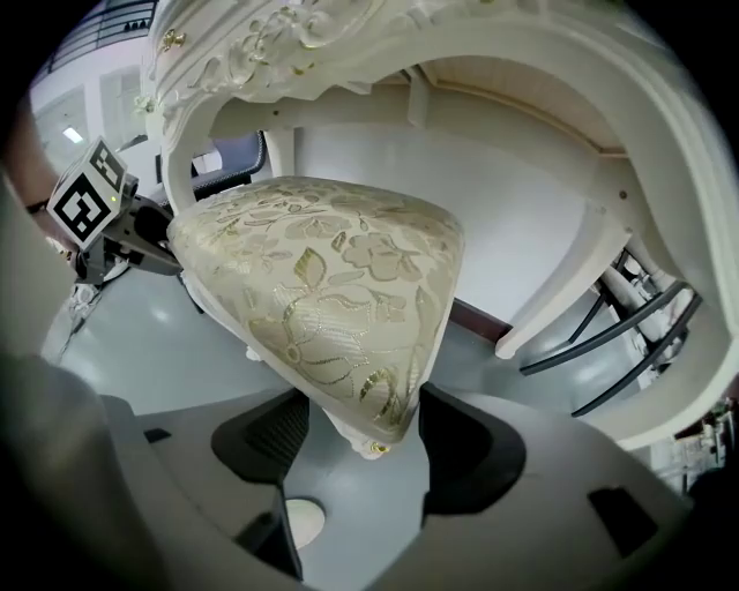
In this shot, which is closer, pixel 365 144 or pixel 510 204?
pixel 510 204

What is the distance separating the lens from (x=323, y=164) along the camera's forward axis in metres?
0.499

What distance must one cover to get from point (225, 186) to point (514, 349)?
3.638 ft

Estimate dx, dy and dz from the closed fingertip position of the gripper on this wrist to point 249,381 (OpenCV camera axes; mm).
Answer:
(-320, 180, 299)

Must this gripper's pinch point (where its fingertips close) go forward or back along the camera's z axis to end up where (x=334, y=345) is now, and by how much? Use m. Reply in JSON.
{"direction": "back", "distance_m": 0.034}

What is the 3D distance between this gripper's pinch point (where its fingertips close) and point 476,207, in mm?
501

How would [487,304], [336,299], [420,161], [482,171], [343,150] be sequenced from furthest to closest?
[487,304] → [343,150] → [420,161] → [482,171] → [336,299]

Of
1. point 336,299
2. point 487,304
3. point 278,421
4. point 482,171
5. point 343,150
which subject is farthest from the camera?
point 487,304

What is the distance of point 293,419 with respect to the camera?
2.65 inches

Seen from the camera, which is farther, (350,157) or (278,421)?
(350,157)

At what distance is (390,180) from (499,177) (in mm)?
292

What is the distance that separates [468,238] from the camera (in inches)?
17.44

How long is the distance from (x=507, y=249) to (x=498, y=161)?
0.771ft

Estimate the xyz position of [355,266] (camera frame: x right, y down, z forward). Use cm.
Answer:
(-0.7, -1.8, 9.9)

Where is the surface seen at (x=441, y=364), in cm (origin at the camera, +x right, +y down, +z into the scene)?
(23.2, 20.6, 49.8)

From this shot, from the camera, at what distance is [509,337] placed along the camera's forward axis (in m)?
0.465

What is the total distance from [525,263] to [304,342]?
1.922 feet

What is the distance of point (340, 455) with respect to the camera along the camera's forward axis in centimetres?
31.8

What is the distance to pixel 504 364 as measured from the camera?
50.3 cm

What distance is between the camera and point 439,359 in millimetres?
510

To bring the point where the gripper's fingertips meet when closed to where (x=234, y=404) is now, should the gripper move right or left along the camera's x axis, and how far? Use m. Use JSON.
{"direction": "left", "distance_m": 0.043}

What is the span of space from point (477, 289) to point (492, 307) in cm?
9.2

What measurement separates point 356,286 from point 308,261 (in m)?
0.033

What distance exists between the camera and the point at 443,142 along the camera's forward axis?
0.323 m

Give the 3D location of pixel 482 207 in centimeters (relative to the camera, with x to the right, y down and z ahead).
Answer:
(30.1, -23.9, 37.7)

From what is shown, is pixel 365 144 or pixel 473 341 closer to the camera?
pixel 365 144

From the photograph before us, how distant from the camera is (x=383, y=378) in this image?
0.066 metres
